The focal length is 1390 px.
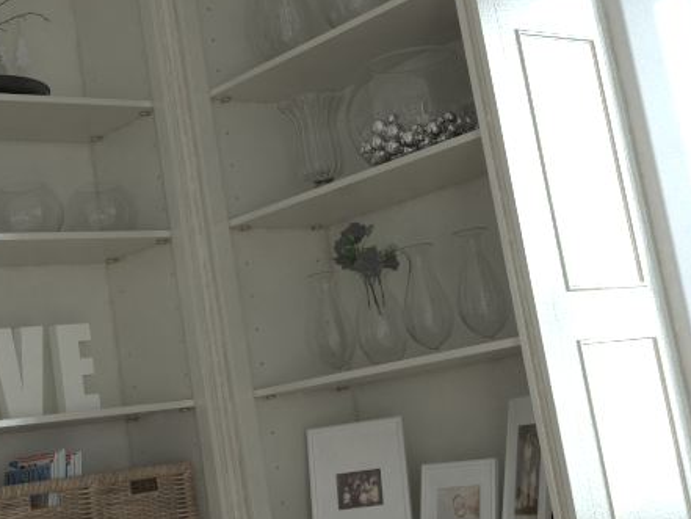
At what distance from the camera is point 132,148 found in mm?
3494

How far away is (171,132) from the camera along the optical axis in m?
3.34

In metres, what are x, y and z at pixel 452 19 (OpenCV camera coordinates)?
(0.23, -0.53, 3.08)

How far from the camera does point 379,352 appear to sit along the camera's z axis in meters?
3.20

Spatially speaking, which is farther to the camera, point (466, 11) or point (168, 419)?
point (168, 419)

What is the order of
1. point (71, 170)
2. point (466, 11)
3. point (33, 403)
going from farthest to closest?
point (71, 170) → point (33, 403) → point (466, 11)

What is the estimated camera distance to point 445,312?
10.1 feet

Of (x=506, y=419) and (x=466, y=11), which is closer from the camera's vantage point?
(x=466, y=11)

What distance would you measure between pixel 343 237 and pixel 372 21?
0.54 m

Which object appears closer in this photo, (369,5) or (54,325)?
(369,5)

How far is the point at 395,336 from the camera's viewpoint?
319cm

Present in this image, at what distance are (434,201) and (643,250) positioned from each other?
60cm

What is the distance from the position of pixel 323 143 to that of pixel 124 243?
540 mm

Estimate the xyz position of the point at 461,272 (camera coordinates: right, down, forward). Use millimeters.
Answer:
(242, 25, 2998)

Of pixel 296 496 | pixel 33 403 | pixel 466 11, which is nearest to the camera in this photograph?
pixel 466 11

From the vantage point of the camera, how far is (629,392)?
273 centimetres

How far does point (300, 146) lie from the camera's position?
130 inches

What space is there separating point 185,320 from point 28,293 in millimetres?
429

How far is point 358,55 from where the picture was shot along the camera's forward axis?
324 centimetres

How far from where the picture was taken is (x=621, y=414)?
2.70 m

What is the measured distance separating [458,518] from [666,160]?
874mm

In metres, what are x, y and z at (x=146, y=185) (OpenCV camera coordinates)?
(-0.50, -0.18, 3.45)

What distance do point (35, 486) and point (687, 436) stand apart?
134 cm
